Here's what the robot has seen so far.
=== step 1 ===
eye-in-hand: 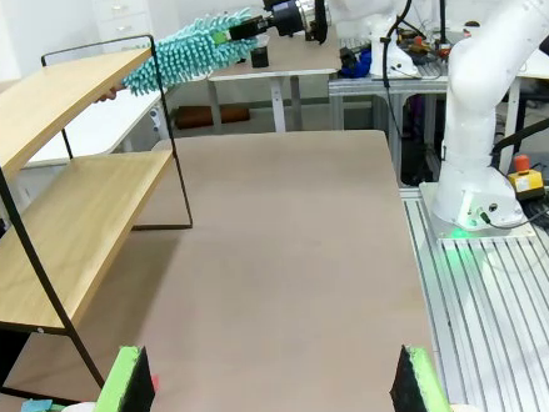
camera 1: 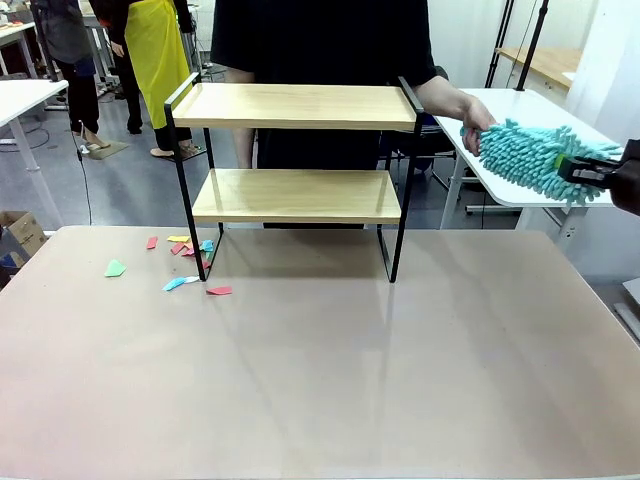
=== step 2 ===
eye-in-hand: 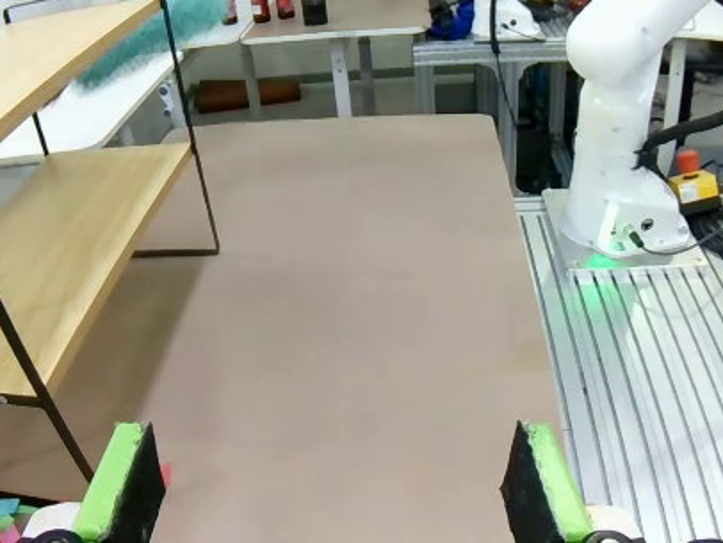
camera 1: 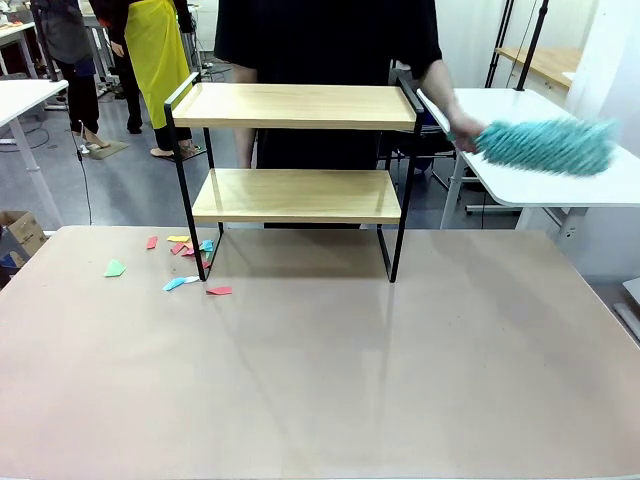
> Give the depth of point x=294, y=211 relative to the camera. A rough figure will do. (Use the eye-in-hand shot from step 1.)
33 in
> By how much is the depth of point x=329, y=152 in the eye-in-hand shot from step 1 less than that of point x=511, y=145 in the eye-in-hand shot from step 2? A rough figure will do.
47 in
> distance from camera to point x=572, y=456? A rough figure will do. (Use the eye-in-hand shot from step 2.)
27 in
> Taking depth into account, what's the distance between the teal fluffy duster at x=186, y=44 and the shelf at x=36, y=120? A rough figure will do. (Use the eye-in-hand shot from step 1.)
19 in
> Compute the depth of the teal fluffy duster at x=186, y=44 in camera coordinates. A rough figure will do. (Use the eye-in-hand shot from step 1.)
33 in
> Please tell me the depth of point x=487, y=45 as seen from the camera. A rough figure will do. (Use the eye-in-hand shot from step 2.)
76 in
